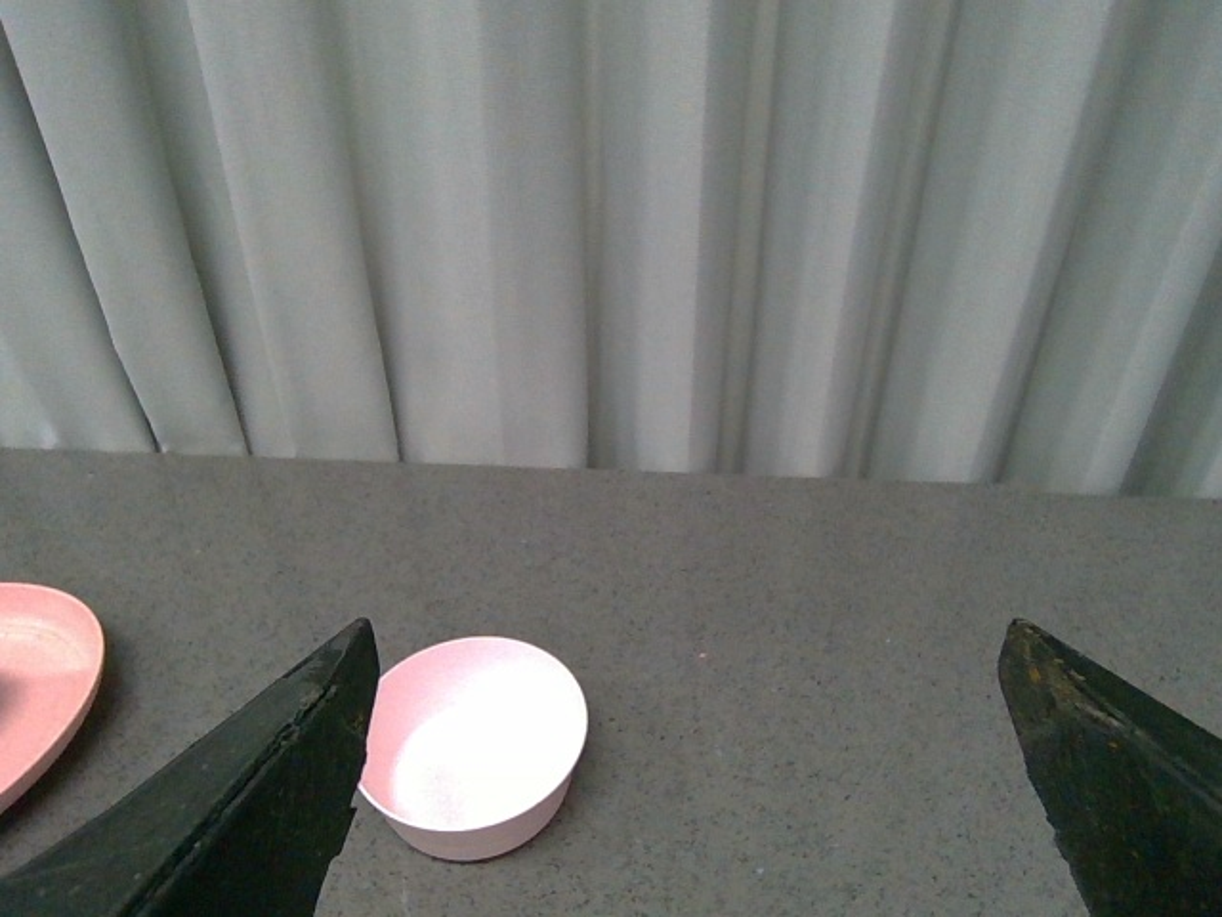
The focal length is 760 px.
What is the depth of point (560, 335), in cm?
64.0
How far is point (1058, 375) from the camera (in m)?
0.665
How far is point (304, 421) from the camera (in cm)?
67.6
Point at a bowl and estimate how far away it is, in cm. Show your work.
Position in the image: (478, 726)
Endpoints: (449, 858), (498, 636)
Span in the image = √((498 − 449)² + (858 − 636)²) = 227 px
True span ≈ 12.0 cm
Depth = focal length × true span / span in the image = 760 × 12.0 / 227 = 40.2 cm
